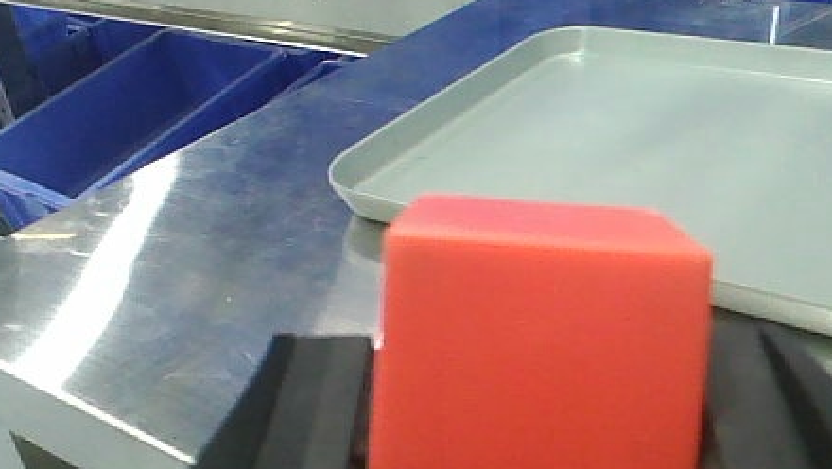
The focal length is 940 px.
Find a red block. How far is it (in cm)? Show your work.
Location: (543, 360)
Edge pixels: (376, 372), (702, 395)
Size in pixels = sqrt((702 - 376)^2 + (395 - 372)^2) = 327 px
Actual size: about 3.4 cm
Distance from the camera = focal length * actual size / size in pixels = 940 * 3.4 / 327 = 9.8 cm
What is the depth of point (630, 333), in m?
0.098
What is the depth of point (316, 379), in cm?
10.3
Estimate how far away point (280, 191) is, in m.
0.475
